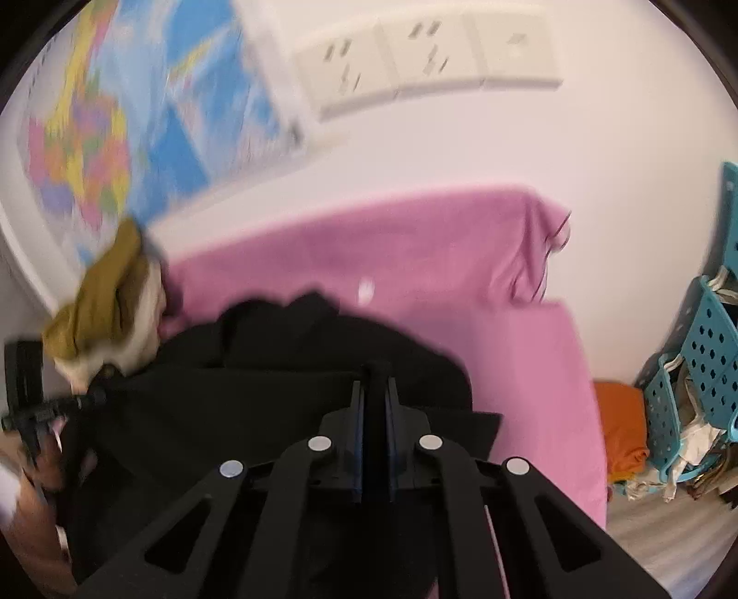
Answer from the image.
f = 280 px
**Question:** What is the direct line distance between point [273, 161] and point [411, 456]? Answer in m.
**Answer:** approx. 0.321 meters

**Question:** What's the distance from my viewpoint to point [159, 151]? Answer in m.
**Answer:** approx. 0.260 meters

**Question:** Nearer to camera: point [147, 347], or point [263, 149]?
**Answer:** point [263, 149]

